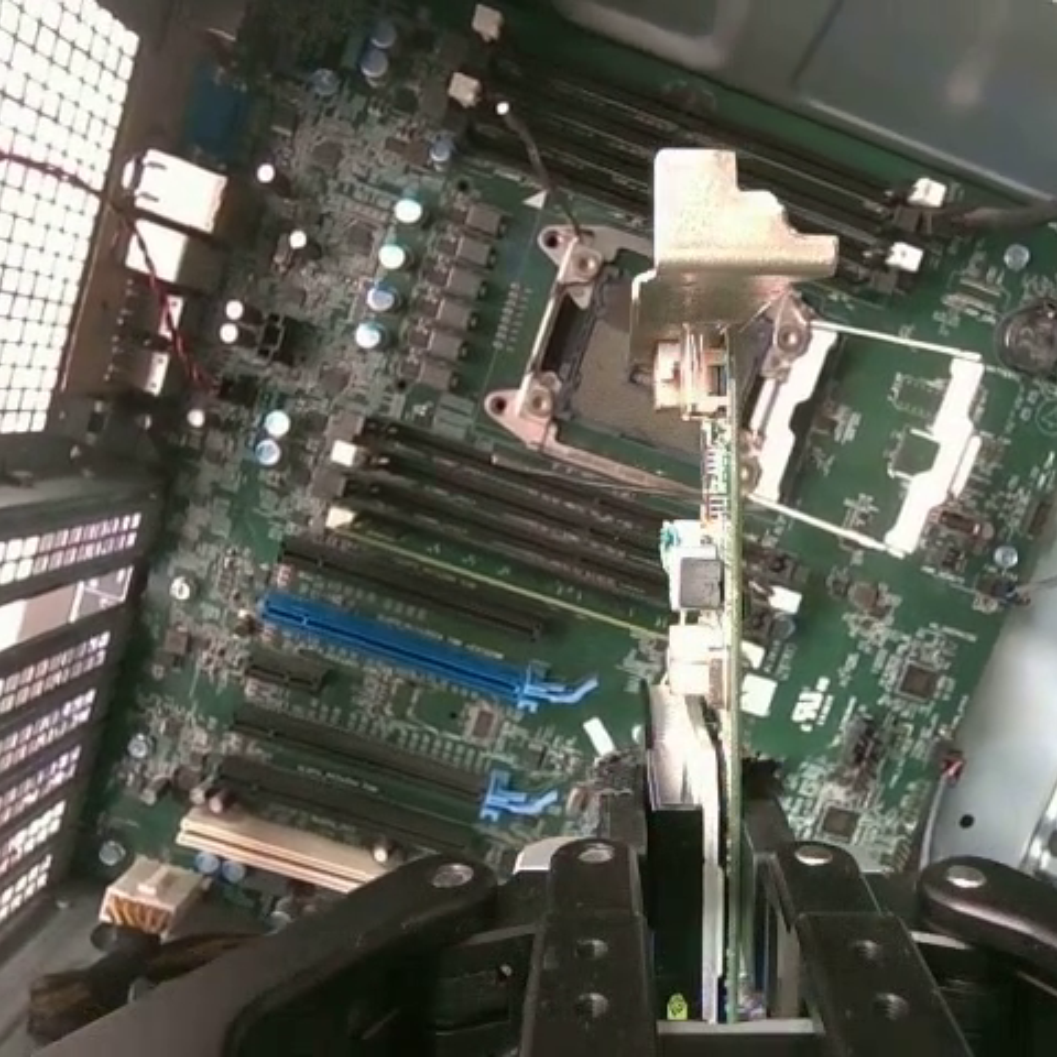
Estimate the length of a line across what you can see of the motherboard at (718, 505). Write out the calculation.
True size ≈ 29.4 cm
Opposite edges: (170, 430), (1034, 549)
Size in the image = sqrt((1034 - 170)^2 + (549 - 430)^2) = 872 px
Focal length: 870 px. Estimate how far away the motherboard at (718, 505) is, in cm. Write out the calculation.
Depth = focal length * true size / size in the image = 870 * 29.4 / 872 = 29.3 cm
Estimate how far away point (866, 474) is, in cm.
29.5
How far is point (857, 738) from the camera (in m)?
0.30
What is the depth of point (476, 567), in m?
0.29
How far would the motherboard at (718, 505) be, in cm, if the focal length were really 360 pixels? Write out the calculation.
Depth = focal length * true size / size in the image = 360 * 29.4 / 872 = 12.1 cm
